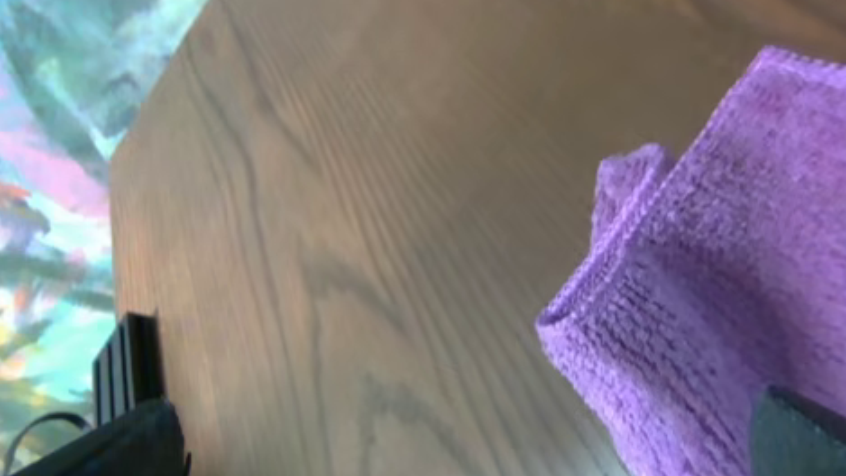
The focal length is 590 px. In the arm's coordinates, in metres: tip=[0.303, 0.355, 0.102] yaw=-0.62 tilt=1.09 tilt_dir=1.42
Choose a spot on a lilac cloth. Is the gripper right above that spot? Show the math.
Lilac cloth: at (809, 264)
Spot straight below the gripper: (628, 467)
Error right in the picture ≈ 0.047 m
Error up in the picture ≈ 0.041 m
Picture right, in the arm's axes = (cos(yaw), sin(yaw)) = (cos(-0.62), sin(-0.62)) = (0.814, -0.581)
Picture up, in the arm's axes = (-sin(yaw), cos(yaw)) = (0.581, 0.814)
Move = error right · picture right + error up · picture up = 0.047 · (0.814, -0.581) + 0.041 · (0.581, 0.814) = (0.062, 0.006) m
New position = tip + move = (0.303, 0.355) + (0.062, 0.006) = (0.365, 0.361) m
Distance to move = √(0.062² + 0.006²) = 0.062 m
Lined up (within 0.02 m)? 0.062 ≥ 0.02, so no
